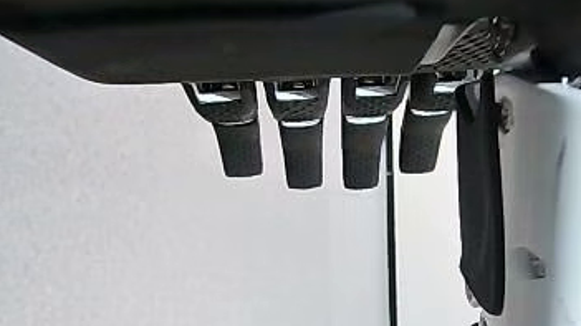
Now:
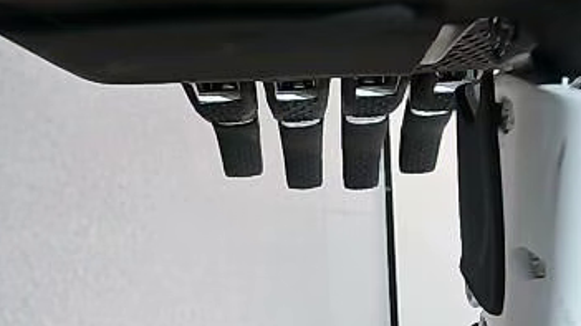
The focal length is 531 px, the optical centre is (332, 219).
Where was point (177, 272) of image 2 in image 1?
[180, 244]
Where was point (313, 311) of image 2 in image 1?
[314, 291]
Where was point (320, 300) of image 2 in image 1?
[320, 280]
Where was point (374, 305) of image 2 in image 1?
[374, 288]
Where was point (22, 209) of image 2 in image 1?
[25, 173]
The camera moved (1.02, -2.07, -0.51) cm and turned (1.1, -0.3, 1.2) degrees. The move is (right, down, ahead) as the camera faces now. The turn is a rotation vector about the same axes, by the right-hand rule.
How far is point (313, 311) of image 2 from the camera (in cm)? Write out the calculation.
Match in image 1: (314, 291)
Lens distortion: small
Corrected for the turn = (314, 291) rotated by (-1.1, 0.3, -1.2) degrees = (318, 302)
Parallax in y = 302 - 311 = -9 px, too small to triangulate
Depth ≈ 109.3 cm
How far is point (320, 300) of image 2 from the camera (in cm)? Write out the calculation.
Match in image 1: (320, 280)
Lens distortion: small
Corrected for the turn = (320, 280) rotated by (-1.1, 0.3, -1.2) degrees = (324, 291)
Parallax in y = 291 - 300 = -9 px, too small to triangulate
Depth ≈ 111.6 cm
